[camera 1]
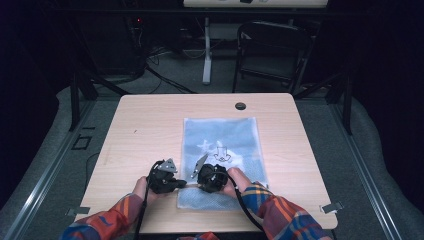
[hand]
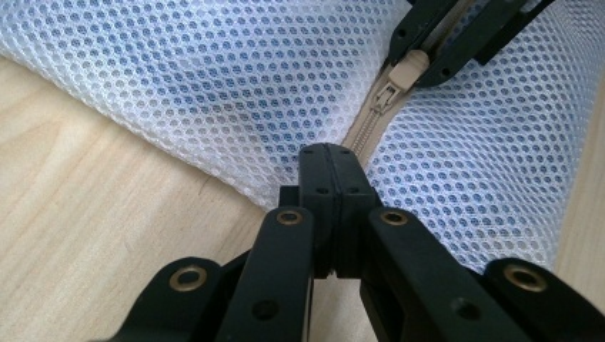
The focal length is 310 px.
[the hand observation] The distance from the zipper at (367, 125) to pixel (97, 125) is 4 inches.
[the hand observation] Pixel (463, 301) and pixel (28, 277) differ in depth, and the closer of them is pixel (463, 301).
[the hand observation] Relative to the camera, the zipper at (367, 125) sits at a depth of 4 inches.
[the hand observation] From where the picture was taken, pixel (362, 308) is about 4 inches away.
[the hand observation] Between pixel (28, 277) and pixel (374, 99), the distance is 5 inches.
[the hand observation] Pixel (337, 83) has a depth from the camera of 5 inches.
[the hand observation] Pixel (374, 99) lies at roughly 5 inches from the camera.
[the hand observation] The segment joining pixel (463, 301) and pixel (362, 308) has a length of 3 inches.
